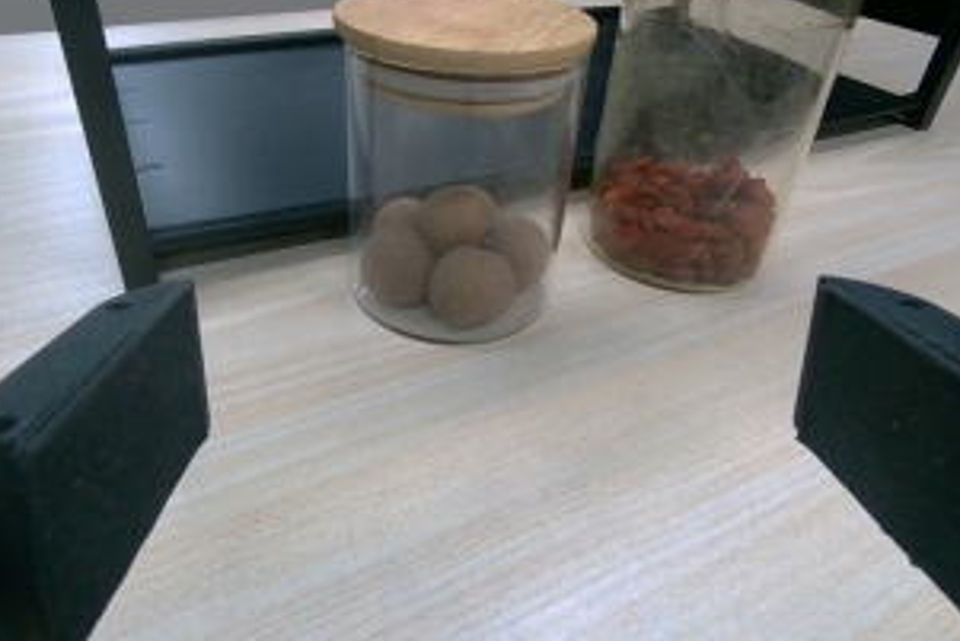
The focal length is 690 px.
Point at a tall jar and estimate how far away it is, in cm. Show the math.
Location: (725, 84)
Endpoints: (616, 51), (829, 90)
Size in pixels = √((829 − 616)² + (90 − 51)²) = 217 px
Real size ≈ 6.2 cm
Distance = focal length × real size / size in pixels = 690 × 6.2 / 217 = 19.7 cm
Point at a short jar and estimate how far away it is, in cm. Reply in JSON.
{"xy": [457, 164], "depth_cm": 16.8}
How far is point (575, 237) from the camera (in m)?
0.255
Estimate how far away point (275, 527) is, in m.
0.147
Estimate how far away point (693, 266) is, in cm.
22.3
